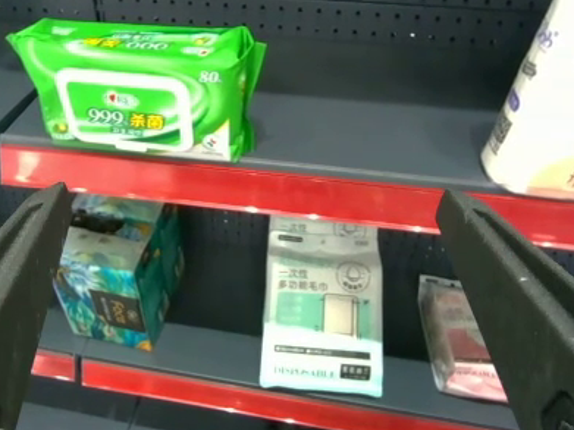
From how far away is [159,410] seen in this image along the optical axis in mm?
923

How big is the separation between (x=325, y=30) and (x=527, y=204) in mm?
330

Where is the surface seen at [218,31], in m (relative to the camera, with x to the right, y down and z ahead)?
(-0.057, -0.151, 0.397)

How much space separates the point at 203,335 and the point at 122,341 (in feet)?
0.388

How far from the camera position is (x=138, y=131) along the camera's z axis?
38.8cm

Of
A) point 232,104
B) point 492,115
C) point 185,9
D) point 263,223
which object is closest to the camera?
point 232,104

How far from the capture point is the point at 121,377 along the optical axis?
25.35 inches

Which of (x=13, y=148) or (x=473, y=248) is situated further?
(x=13, y=148)

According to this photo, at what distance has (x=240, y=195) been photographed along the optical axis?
1.393ft

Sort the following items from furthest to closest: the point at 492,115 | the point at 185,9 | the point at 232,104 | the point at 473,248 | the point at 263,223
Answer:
the point at 263,223, the point at 185,9, the point at 492,115, the point at 232,104, the point at 473,248

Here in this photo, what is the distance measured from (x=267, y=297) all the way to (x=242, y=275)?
136 millimetres

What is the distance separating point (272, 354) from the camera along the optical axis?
2.164 feet

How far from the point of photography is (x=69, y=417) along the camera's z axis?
2.898 ft

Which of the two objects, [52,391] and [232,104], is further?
[52,391]

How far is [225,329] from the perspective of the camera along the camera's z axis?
0.723 metres

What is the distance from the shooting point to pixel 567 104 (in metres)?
0.377

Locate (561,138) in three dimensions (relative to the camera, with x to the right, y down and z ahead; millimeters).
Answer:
(203, -57, 393)

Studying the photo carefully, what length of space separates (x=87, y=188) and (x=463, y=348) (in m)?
0.559

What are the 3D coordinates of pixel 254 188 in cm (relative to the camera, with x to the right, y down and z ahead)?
(-2.9, -2.3, 42.3)

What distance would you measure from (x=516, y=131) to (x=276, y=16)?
33.3 cm

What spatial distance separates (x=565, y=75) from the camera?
36.7cm

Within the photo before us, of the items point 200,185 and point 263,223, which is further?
point 263,223

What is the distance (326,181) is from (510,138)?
148 millimetres
